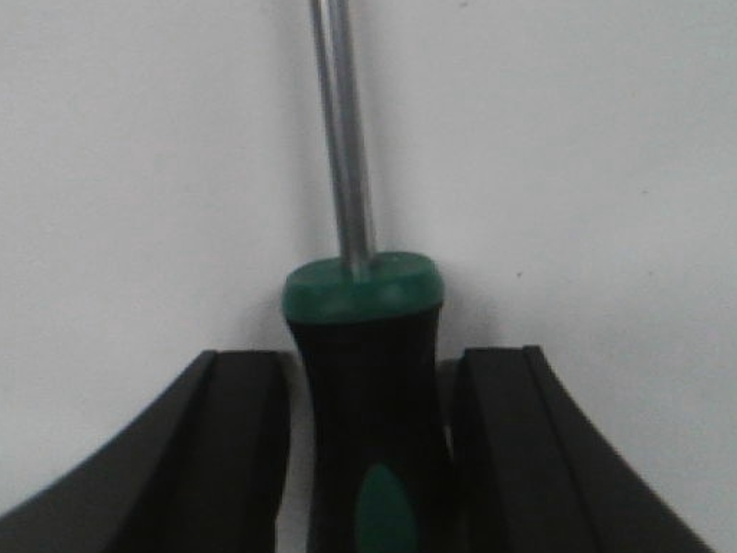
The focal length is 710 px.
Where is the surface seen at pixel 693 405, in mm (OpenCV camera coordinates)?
(61, 24, 137)

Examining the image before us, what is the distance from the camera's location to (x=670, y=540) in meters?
0.071

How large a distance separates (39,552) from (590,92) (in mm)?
104

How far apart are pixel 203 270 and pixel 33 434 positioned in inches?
1.69

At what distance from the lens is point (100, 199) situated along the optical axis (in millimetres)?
121

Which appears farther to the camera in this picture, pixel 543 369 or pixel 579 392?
pixel 579 392

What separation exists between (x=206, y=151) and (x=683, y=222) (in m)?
0.085

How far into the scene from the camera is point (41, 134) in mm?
118

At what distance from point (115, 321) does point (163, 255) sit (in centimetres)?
1.5

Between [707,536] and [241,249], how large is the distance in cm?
10.4

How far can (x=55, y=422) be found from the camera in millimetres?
131

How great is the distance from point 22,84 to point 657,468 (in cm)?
13.3

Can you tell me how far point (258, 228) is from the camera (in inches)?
4.88

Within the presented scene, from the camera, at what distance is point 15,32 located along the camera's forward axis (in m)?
0.114

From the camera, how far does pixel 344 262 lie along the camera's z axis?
0.113 meters

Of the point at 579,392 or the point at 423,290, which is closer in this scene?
the point at 423,290

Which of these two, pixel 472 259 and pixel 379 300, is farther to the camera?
pixel 472 259

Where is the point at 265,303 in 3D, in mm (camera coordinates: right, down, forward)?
(-18, 5, 127)

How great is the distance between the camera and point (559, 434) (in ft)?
0.302

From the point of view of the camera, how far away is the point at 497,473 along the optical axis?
0.082 m

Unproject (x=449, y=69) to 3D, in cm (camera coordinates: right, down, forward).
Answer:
(1.4, -3.5, 11.9)
